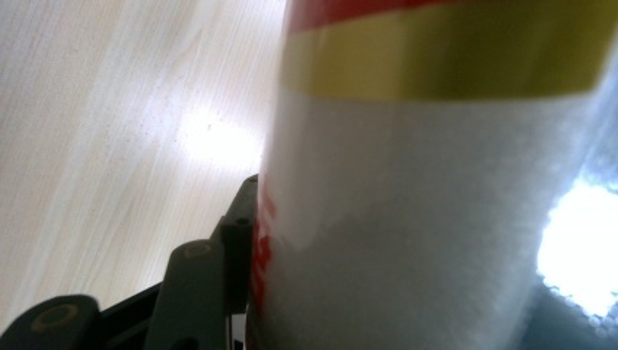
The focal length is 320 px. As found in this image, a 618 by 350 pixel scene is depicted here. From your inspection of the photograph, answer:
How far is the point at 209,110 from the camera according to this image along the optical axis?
30.1 centimetres

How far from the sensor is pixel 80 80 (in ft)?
0.532

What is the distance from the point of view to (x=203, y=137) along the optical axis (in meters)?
0.305

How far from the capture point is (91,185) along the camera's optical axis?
7.45 inches

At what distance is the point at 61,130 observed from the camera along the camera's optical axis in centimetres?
16.0

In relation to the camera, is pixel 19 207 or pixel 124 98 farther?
pixel 124 98

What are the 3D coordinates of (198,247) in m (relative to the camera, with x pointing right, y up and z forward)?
(-0.026, -0.017, 0.075)

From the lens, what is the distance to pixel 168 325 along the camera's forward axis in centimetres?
5.3

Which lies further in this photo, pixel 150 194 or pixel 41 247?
pixel 150 194

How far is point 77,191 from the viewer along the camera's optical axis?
0.181m

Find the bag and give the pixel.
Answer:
(437, 203)

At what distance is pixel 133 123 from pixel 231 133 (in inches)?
5.94

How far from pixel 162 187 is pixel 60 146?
10.5cm

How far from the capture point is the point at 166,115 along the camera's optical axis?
0.795 ft

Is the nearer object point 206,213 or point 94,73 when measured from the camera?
point 94,73

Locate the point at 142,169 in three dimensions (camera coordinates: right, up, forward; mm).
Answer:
(-122, 4, 231)

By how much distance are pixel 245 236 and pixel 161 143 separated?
0.193 meters

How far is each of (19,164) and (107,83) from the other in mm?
61
